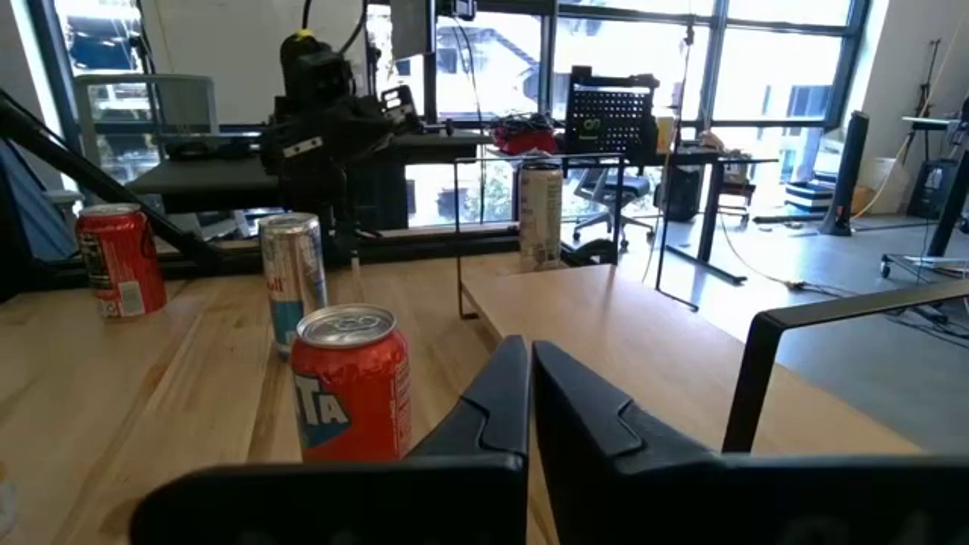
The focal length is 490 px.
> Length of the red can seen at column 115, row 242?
12.3 cm
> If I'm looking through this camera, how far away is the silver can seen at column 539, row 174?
62.4 cm
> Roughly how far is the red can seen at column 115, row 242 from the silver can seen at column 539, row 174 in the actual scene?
47.7 cm
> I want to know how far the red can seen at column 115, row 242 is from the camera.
51.1 cm
